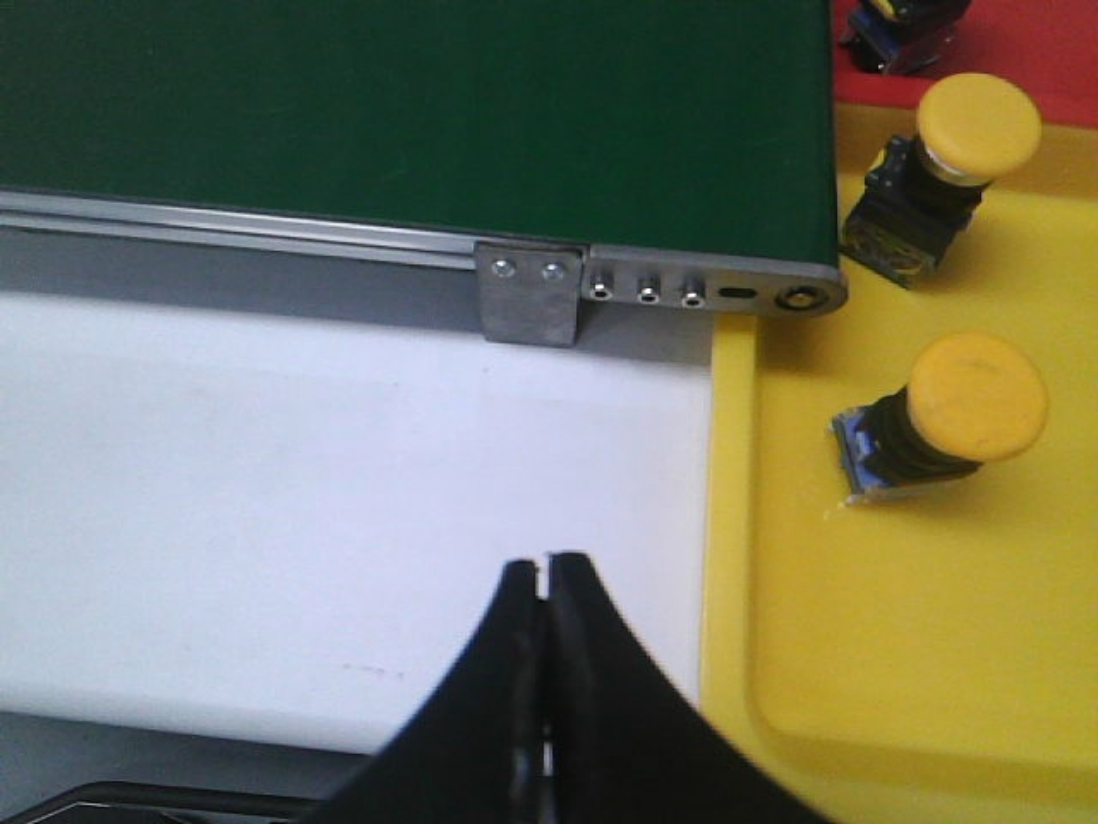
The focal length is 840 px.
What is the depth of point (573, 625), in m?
0.09
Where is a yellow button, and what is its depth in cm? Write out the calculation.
Location: (978, 399)
Edges: (908, 396), (1047, 396)
Size in pixels = 1047 - 908 = 139 px
Actual size ≈ 3.7 cm
Distance from the camera = focal length × actual size / size in pixels = 840 × 3.7 / 139 = 22.4 cm
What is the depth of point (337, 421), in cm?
30.6
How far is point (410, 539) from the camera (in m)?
0.29
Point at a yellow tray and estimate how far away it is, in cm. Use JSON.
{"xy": [901, 648], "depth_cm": 28.1}
